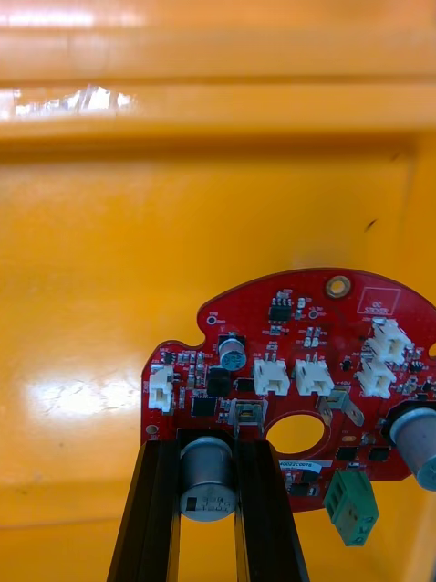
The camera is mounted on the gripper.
Q1. Tell me if point (234, 191) is beyond 100 millimeters from the camera. Write 1 for yes and 0 for no.
A1. 1

Q2. Depth reading at point (104, 436), in millimetres?
A2. approx. 241 millimeters

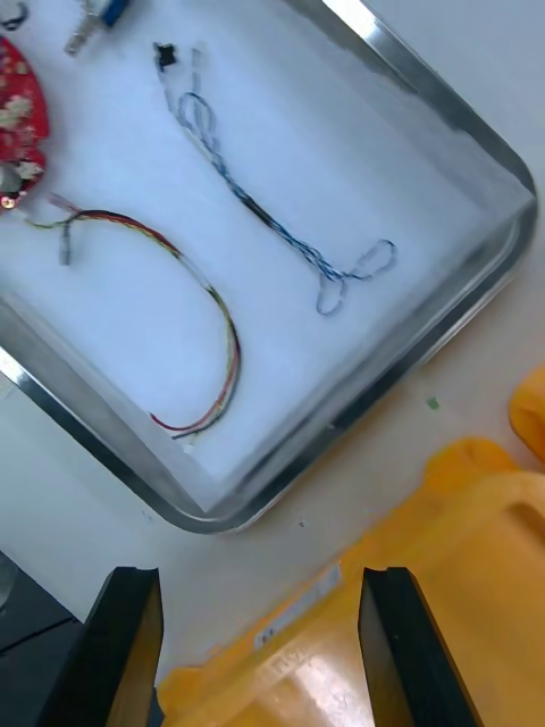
Q3. Tell me if the yellow bin at (455, 613) is beyond 400 millimeters from the camera. Write 1 for yes and 0 for no.
A3. 0

Q4. Depth reading at point (487, 206), in millimetres?
A4. approx. 227 millimeters

